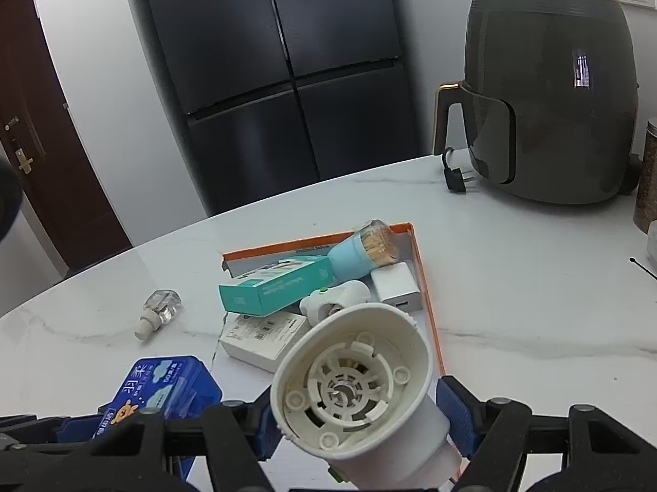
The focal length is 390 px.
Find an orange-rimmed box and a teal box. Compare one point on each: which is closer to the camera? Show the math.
Orange-rimmed box: at (242, 261), depth ≈ 44.0 cm
Teal box: at (262, 291), depth ≈ 33.3 cm
Depths: 33.3 < 44.0
Closer to the camera: teal box
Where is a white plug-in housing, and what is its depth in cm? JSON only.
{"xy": [350, 400], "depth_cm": 10.9}
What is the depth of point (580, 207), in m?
0.46
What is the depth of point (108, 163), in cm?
109.5
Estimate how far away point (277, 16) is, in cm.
100.2
